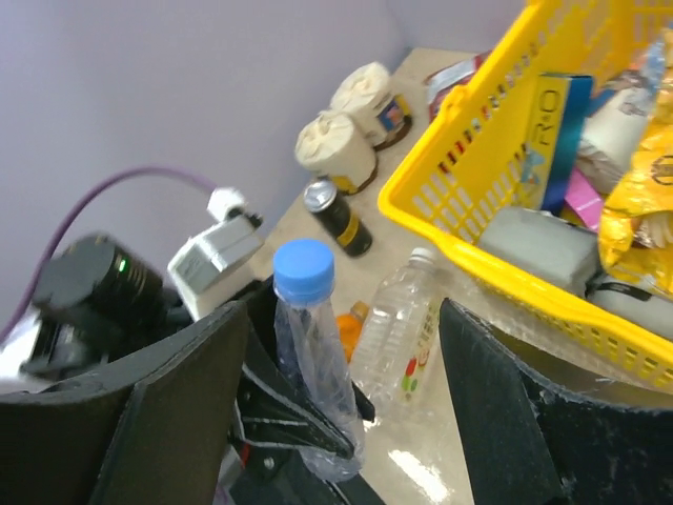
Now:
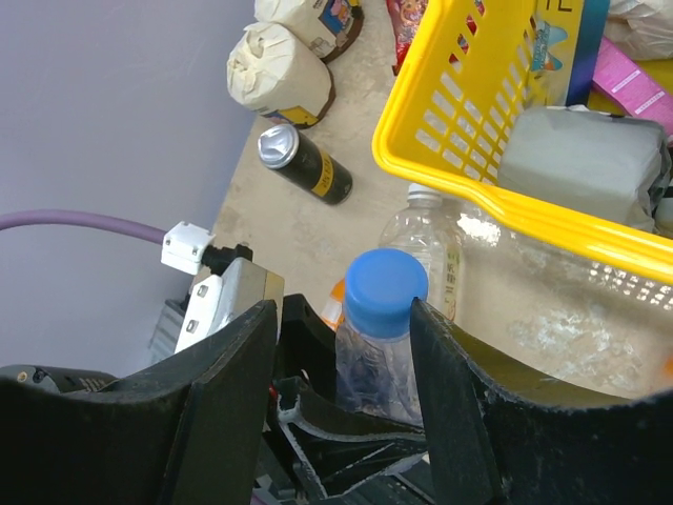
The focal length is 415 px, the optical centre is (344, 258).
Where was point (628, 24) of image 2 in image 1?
[593, 164]
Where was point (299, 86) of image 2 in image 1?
[348, 161]
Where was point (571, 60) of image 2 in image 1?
[546, 180]
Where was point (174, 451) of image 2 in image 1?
on the gripper
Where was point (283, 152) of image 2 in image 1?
[321, 200]
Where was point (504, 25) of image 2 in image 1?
[496, 144]
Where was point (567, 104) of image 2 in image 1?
[539, 210]
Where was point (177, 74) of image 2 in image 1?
[260, 133]
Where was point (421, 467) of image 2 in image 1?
[367, 493]
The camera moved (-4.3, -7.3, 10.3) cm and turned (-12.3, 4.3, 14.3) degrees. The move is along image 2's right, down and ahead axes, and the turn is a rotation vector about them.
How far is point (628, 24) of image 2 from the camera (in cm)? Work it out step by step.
Same point in image 1: (593, 164)
Lens distortion: small
Without the rotation = (593, 164) rotated by (12.3, -4.3, -14.3) degrees = (530, 11)
Shift in x = 530 − 628 = -98 px
Pixels from centre = 530 − 344 = 186 px
Depth = (focal length × move right − pixels from centre × move ahead) ÷ shift = (415 × (-4.3) − 186 × 10.3) ÷ (-98) = (-1784.5 − 1915.8) ÷ (-98) = -3700.3 ÷ (-98) = 37.8 cm
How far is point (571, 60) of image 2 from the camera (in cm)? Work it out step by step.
Same point in image 1: (546, 180)
Lens distortion: small
Without the rotation = (546, 180) rotated by (12.3, -4.3, -14.3) degrees = (485, 40)
Shift in x = 485 − 571 = -86 px
Pixels from centre = 485 − 344 = 141 px
Depth = (focal length × move right − pixels from centre × move ahead) ÷ shift = (415 × (-4.3) − 141 × 10.3) ÷ (-86) = (-1784.5 − 1452.3) ÷ (-86) = -3236.8 ÷ (-86) = 37.6 cm
